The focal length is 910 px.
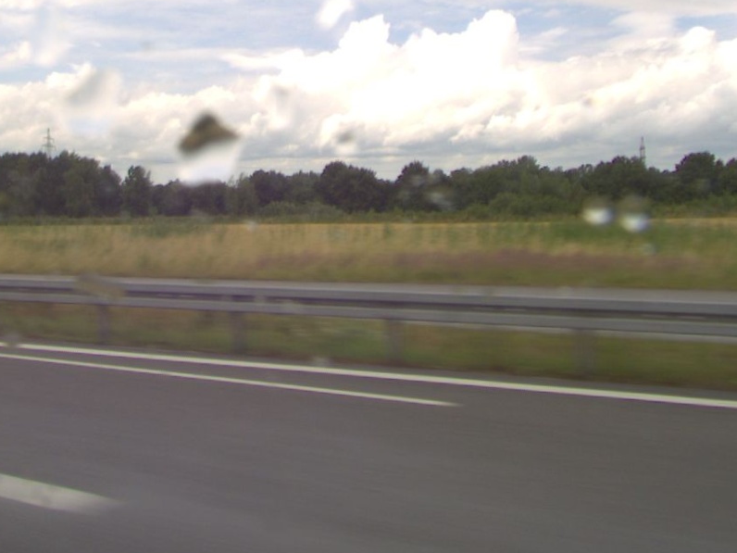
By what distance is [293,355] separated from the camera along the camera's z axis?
1100 centimetres

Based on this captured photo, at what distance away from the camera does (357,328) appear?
13.0 metres

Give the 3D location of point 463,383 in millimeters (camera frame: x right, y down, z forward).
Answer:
(875, 992, 9261)

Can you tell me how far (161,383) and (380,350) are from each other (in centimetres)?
311

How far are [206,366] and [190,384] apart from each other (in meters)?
1.36

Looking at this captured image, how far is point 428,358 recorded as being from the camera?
1078 centimetres

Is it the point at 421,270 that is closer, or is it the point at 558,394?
the point at 558,394

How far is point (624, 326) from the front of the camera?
9.82 m

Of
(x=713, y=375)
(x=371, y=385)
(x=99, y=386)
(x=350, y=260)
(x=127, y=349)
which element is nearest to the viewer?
(x=99, y=386)

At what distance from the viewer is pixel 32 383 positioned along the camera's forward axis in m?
8.36

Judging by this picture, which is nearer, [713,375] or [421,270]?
[713,375]

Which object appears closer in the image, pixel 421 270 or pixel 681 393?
pixel 681 393

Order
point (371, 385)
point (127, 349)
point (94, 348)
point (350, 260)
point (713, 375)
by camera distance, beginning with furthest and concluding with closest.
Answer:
point (350, 260) > point (127, 349) > point (94, 348) > point (713, 375) > point (371, 385)

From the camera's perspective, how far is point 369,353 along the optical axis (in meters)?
10.8

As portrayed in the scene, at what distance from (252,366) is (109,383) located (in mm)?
1918

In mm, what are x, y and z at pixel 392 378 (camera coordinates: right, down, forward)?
(195, 984, 9496)

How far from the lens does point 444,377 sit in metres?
9.64

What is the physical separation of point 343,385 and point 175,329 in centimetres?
553

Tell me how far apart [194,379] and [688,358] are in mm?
5558

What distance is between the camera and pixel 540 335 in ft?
39.0

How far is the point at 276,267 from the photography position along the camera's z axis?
2468 cm

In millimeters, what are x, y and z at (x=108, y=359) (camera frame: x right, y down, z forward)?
(-2927, 916, 10018)

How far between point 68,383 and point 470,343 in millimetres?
5876
